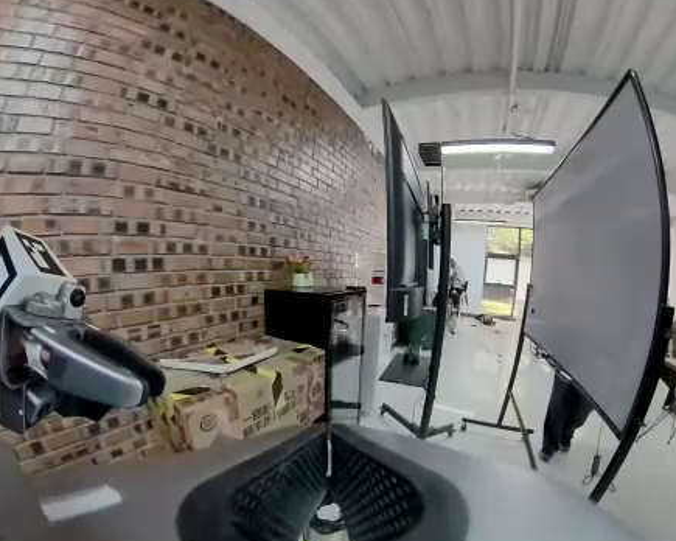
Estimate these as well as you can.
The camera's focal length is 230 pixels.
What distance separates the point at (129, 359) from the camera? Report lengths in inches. 7 in
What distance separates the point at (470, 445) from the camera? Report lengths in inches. 48 in
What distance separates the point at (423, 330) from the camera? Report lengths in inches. 127 in
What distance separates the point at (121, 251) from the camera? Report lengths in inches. 24 in
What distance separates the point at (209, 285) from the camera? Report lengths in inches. 35 in
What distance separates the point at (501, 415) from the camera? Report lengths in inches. 51 in
